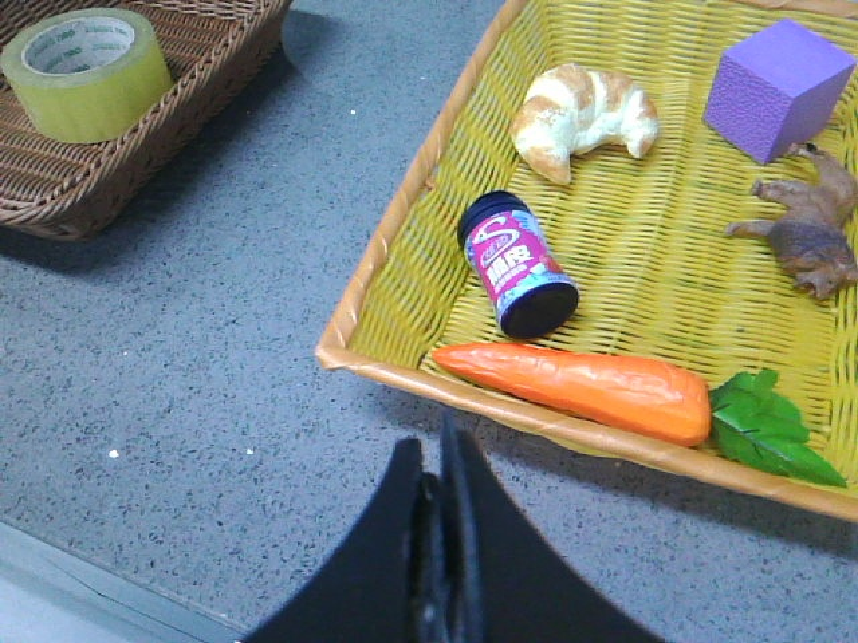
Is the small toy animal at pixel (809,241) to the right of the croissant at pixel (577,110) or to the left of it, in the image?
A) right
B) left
A)
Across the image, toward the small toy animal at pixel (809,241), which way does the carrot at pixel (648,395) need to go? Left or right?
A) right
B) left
A)
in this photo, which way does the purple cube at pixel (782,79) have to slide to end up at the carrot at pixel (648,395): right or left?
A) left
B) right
A)
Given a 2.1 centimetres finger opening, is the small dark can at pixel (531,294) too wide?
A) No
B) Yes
B)
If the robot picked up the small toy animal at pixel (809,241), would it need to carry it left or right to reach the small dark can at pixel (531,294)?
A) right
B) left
B)
